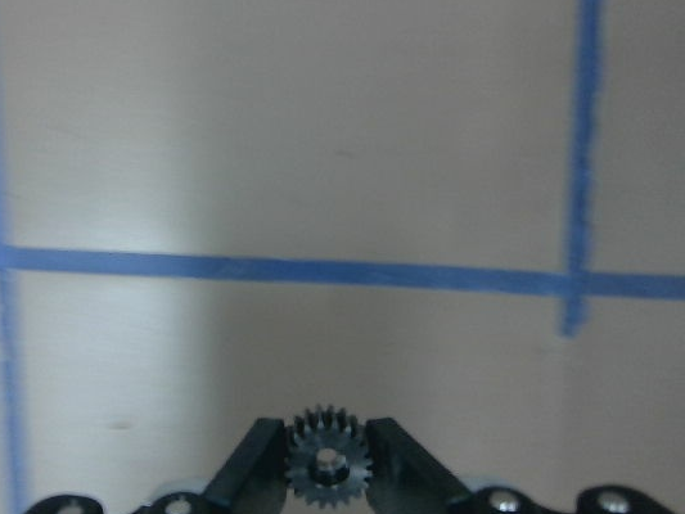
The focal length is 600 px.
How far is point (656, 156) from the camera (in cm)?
23.6
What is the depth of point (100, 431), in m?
0.27
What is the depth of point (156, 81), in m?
0.25
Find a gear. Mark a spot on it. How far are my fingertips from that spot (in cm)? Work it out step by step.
Where the fingertips would meet: at (323, 447), depth ≈ 16.0 cm
Gear: at (329, 461), depth ≈ 13.7 cm
Ahead = object depth − fingertip depth = 13.7 − 16.0 = -2.3 cm
Right of the fingertips ≈ 0.0 cm
Down from the fingertips ≈ -0.5 cm
Total distance = √(ahead² + right² + down²) = √((-2.3)² + 0.0² + (-0.5)²) = 2.4 cm
